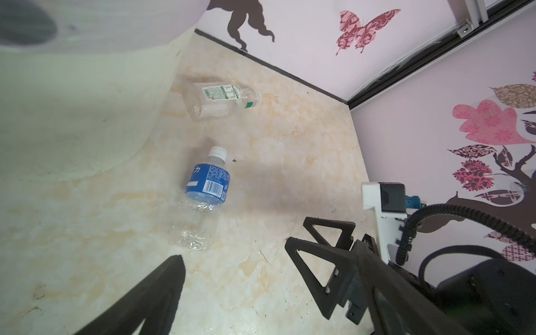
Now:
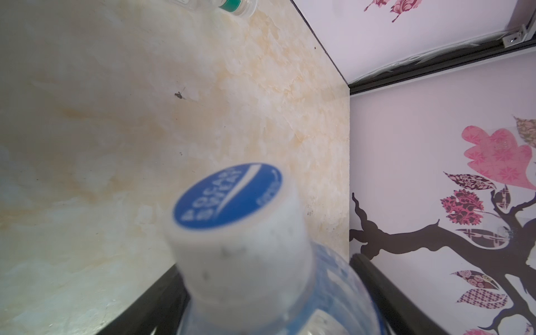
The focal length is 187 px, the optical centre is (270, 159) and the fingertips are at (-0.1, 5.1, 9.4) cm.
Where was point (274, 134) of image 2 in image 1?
[291, 163]
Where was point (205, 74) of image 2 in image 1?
[243, 144]
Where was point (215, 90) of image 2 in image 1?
[250, 150]
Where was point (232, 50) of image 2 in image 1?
[254, 124]
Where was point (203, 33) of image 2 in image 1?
[238, 123]
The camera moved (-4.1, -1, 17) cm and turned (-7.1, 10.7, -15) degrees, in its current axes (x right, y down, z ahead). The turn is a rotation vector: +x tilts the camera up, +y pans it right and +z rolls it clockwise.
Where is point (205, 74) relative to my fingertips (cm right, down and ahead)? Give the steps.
In image 1: (243, 144)
Lens distortion: small, but non-square pixels can throw off triangulation
Depth by eye ≈ 23.1 cm
Right of the camera ≈ -8.2 cm
Down from the camera ≈ -9.8 cm
Offset = (right, down, depth) - fingertips = (-8.2, -9.8, 23.1) - (-0.1, 5.1, 9.4) = (-8.1, -14.9, 13.7) cm
Between the fingers? no
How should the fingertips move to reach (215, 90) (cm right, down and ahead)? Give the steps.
In image 1: (250, 150)
Lens distortion: small, but non-square pixels can throw off triangulation
Depth by eye ≈ 24.0 cm
Right of the camera ≈ -7.2 cm
Down from the camera ≈ -8.3 cm
Offset = (right, down, depth) - fingertips = (-7.2, -8.3, 24.0) - (-0.1, 5.1, 9.4) = (-7.1, -13.4, 14.6) cm
Between the fingers? no
